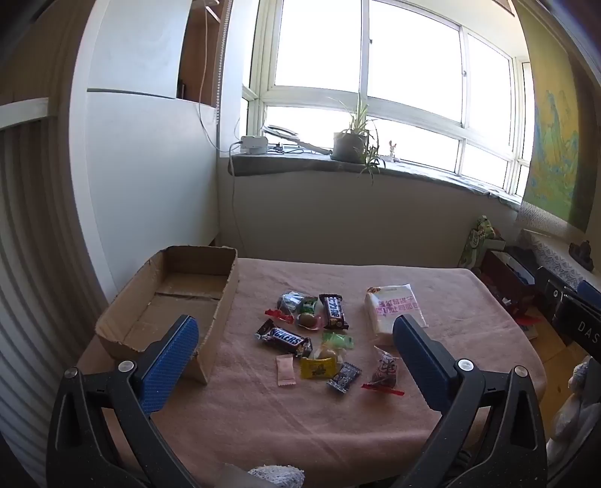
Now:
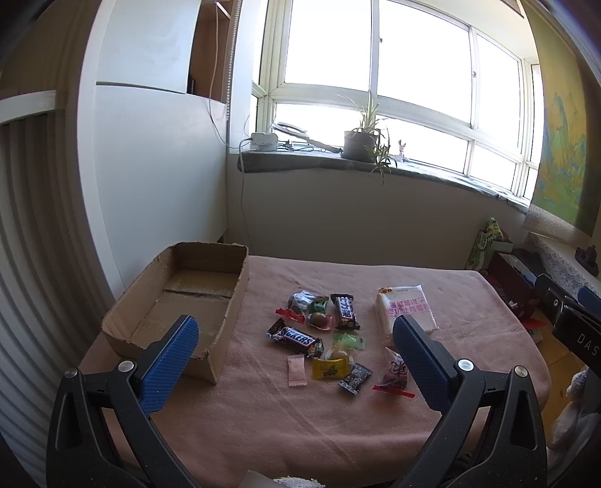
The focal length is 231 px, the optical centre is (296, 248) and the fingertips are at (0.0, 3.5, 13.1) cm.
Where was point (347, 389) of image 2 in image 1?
[336, 388]
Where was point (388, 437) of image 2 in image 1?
[378, 435]
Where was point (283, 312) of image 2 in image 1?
[272, 313]
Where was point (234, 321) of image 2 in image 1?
[224, 322]
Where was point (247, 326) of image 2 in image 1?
[237, 327]
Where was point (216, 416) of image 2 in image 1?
[207, 415]
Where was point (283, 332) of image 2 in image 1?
[271, 332]
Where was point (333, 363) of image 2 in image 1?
[321, 363]
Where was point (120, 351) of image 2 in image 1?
[113, 354]
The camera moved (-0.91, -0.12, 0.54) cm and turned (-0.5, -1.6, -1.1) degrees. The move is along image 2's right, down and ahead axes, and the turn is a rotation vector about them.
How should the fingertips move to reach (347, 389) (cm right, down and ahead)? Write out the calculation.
Same point in image 1: (336, 388)
Lens distortion: too large to triangulate
Depth by eye ≈ 23.4 cm
Right of the camera ≈ 6.1 cm
Down from the camera ≈ 16.9 cm
From the fingertips = (right, down, depth) − fingertips = (6.1, 16.9, 23.4) − (0.0, 3.5, 13.1) = (6.1, 13.4, 10.3) cm
If I closed now, would that point be between the fingertips? no
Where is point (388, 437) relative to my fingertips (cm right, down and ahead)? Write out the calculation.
Same point in image 1: (378, 435)
Lens distortion: too large to triangulate
Depth by eye ≈ 17.5 cm
Right of the camera ≈ 10.1 cm
Down from the camera ≈ 20.8 cm
From the fingertips = (right, down, depth) − fingertips = (10.1, 20.8, 17.5) − (0.0, 3.5, 13.1) = (10.1, 17.3, 4.4) cm
If I closed now, would that point be between the fingertips? no
